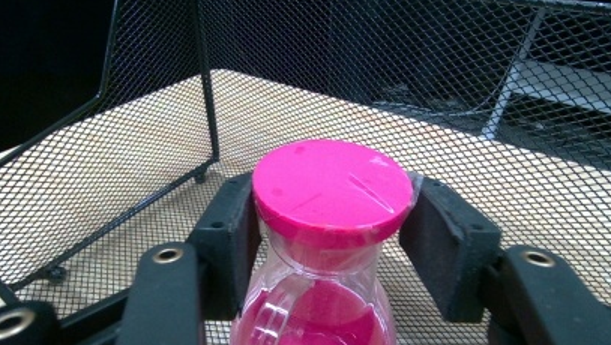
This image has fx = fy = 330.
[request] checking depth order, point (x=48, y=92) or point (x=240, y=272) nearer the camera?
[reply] Point (x=240, y=272) sits closer.
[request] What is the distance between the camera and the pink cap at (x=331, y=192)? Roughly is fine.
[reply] 3 inches, roughly.
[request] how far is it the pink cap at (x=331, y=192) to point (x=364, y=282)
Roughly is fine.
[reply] They're about 1 inch apart.
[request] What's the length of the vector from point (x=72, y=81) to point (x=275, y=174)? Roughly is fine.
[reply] approx 44 inches
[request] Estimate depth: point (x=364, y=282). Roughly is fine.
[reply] Somewhere near 3 inches.
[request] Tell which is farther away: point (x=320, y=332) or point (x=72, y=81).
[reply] Point (x=72, y=81) lies farther out.
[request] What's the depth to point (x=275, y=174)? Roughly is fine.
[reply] Close to 3 inches.
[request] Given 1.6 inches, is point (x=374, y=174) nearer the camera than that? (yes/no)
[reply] no
